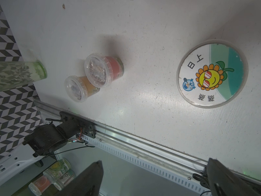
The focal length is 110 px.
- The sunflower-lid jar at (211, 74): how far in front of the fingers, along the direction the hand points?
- 7.8 centimeters
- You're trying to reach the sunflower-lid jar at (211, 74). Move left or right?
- right
